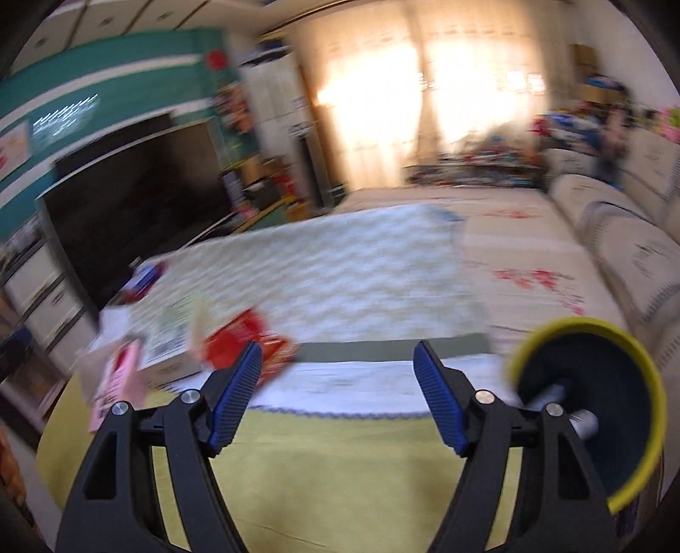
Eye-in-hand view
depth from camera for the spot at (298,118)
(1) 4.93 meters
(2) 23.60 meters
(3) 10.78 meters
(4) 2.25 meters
4
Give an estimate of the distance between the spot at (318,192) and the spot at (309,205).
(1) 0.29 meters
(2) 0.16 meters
2
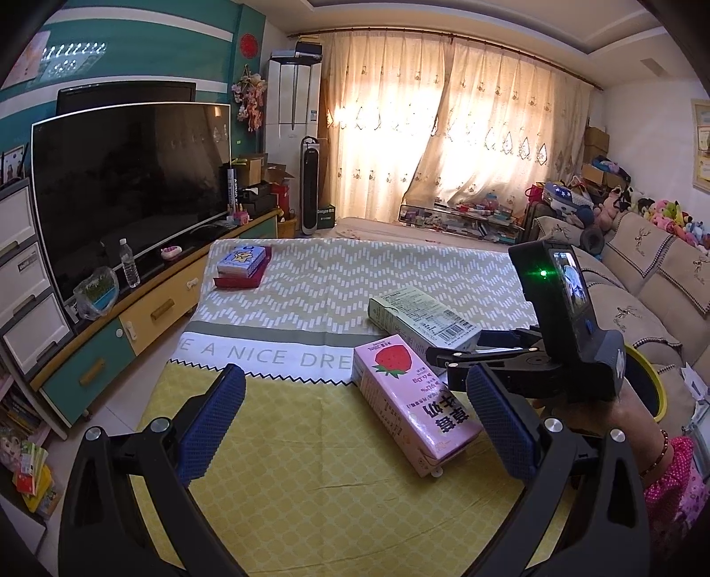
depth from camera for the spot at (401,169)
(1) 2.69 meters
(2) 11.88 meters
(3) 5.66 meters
1
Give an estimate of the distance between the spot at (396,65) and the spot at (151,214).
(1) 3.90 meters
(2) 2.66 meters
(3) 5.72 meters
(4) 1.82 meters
2
